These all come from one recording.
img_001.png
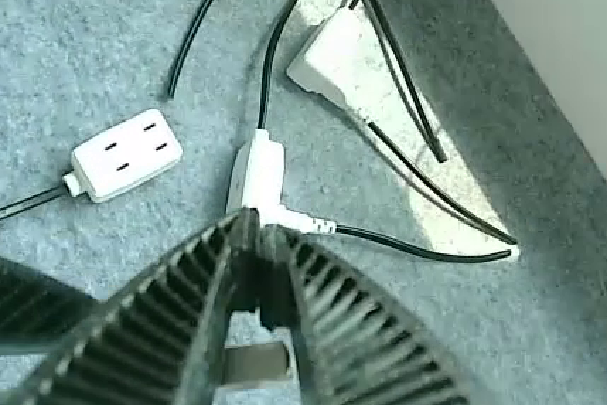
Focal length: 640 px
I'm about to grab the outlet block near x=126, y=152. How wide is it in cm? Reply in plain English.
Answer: 2.9 cm
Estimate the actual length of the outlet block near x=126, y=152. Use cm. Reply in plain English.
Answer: close to 4.9 cm
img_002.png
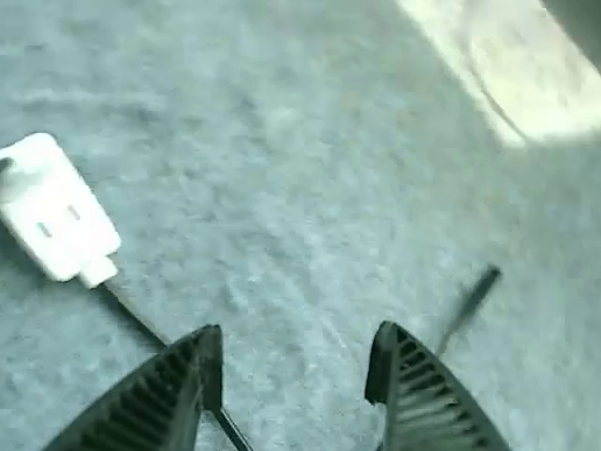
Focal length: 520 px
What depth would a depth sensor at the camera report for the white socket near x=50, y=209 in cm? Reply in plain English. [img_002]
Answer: That's 18.7 cm.
